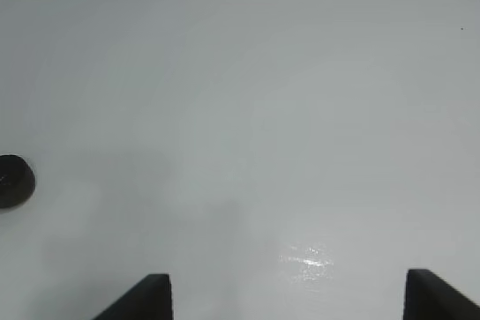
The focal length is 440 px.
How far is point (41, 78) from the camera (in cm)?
48.1
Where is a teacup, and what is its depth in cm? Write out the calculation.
Pixel: (11, 179)
Endpoints: (15, 155), (15, 206)
Size in the image = 206 − 155 = 51 px
Real size ≈ 4.5 cm
Depth = focal length × real size ÷ size in the image = 440 × 4.5 ÷ 51 = 38.8 cm
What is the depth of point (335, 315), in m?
0.349
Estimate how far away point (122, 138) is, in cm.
43.9
